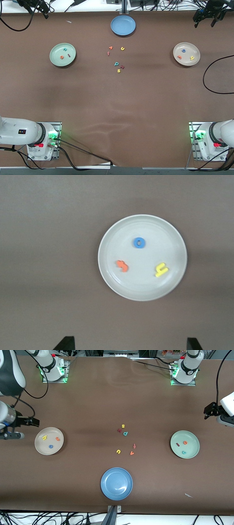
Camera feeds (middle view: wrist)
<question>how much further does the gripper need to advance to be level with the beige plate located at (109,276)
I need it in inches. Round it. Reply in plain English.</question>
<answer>The axial distance from the jaws to the beige plate located at (109,276) is 11 inches.</answer>
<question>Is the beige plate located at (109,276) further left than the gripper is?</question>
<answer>Yes</answer>
